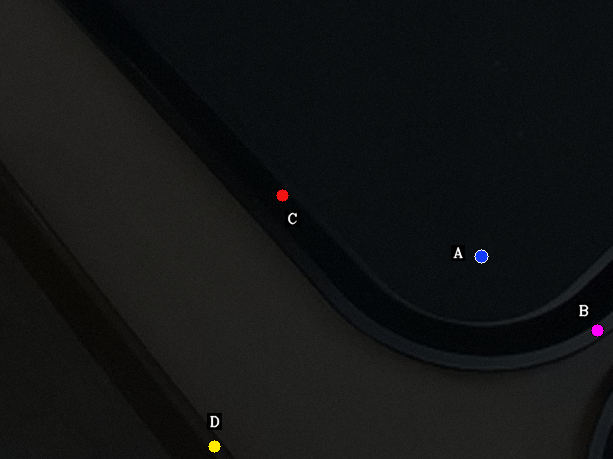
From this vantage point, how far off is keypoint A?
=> From the lens, keypoint A is about 246 millimeters away.
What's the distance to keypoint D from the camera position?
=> The depth of keypoint D is 232 millimeters.
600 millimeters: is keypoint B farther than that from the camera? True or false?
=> false
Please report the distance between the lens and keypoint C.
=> From the viewpoint of this photo, keypoint C is 255 millimeters away.
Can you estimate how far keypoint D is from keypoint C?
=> Keypoint D lies at a distance from keypoint C of about 77 millimeters.
